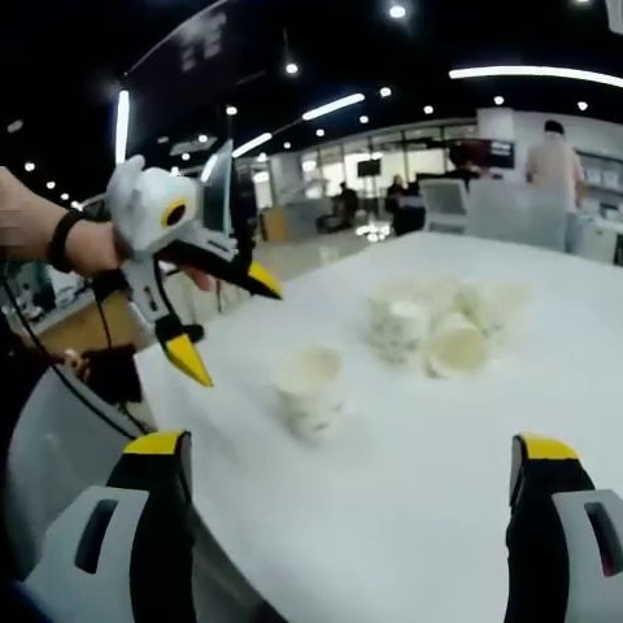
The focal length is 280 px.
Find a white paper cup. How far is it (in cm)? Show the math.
Position in the image: (306, 382)
Endpoints: (280, 395), (343, 393)
Size in pixels = sqrt((343 - 280)^2 + (395 - 393)^2) = 63 px
Real size ≈ 5.8 cm
Distance = focal length * real size / size in pixels = 280 * 5.8 / 63 = 25.8 cm
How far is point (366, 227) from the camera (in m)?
5.282
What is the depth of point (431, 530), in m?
0.167
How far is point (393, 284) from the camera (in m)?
0.425
